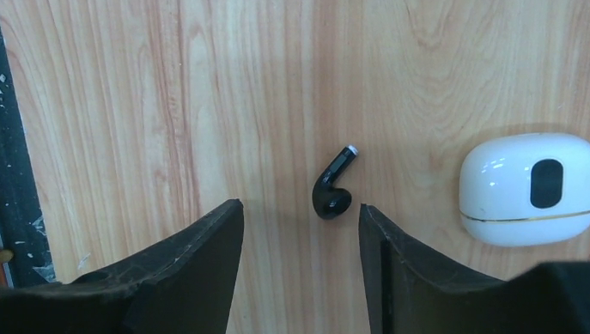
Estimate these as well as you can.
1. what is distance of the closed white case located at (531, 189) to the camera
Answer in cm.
approx. 13.2 cm
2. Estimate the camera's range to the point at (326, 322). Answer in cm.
approx. 17.5 cm
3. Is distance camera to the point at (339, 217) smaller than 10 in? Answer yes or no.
yes
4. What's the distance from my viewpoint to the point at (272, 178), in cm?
approx. 15.8 cm
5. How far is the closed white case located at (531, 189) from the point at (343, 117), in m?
approx. 0.076 m
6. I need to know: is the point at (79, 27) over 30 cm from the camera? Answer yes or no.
no
